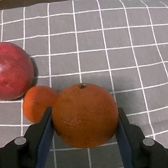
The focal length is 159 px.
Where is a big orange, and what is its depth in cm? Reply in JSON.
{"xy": [85, 115], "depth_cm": 8.8}
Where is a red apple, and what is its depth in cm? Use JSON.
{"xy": [5, 71], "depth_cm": 15.1}
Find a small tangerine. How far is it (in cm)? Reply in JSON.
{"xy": [37, 103], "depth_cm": 15.5}
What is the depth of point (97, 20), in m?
0.233
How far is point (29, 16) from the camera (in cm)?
23.1
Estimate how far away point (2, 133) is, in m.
0.175
